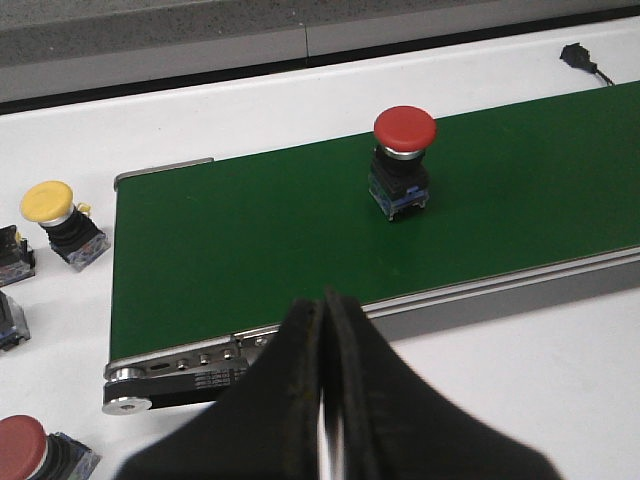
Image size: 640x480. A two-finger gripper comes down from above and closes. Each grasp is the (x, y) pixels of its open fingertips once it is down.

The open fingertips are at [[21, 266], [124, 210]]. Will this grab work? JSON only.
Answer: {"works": false, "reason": "slips"}

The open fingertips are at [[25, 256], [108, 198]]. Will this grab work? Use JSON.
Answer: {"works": true}

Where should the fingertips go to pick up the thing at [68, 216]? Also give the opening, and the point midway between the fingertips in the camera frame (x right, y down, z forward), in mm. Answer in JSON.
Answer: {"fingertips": [[28, 244], [97, 200]], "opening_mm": 60, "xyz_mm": [-204, 3, 394]}

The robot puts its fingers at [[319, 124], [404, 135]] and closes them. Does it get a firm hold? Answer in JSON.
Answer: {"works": false, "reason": "finger_hits_object"}

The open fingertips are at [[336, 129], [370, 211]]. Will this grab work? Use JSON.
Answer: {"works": false, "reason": "slips"}

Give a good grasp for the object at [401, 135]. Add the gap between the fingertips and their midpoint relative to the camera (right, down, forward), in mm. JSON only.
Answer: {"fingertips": [[355, 154], [447, 163]], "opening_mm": 60, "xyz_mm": [53, -39, 322]}

